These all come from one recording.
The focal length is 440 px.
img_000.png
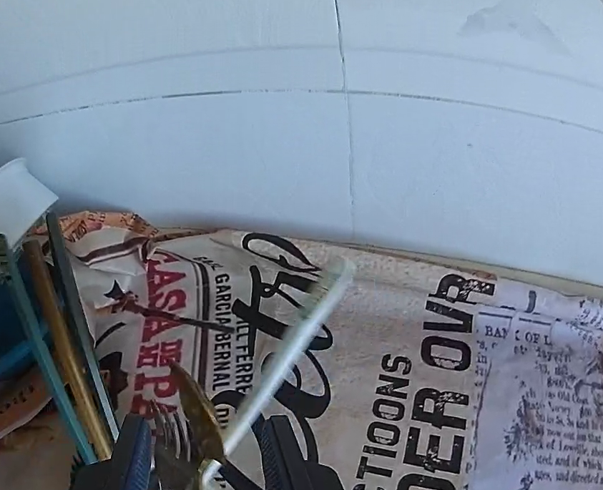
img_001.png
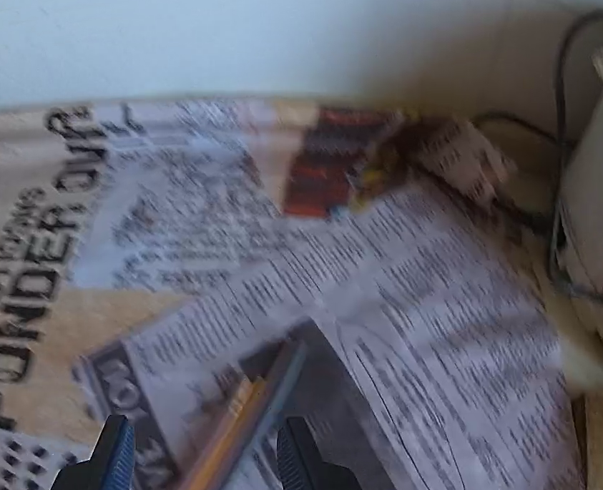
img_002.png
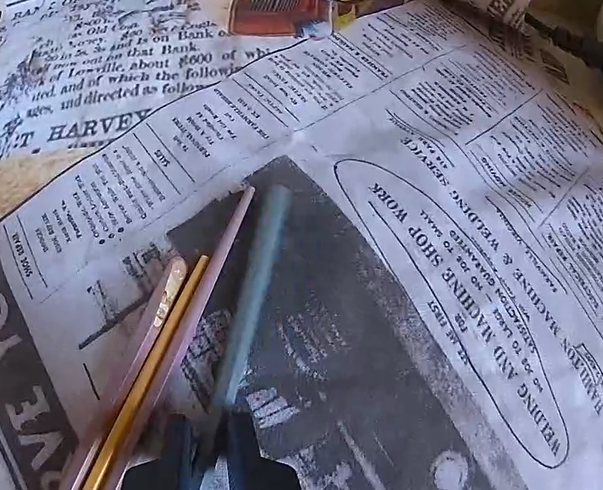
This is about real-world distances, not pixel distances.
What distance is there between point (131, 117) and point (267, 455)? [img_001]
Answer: 26.6 cm
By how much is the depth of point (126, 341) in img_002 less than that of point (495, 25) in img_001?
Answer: 17.3 cm
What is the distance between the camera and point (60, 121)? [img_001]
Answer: 31.6 cm
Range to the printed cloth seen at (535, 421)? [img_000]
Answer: 27.2 cm
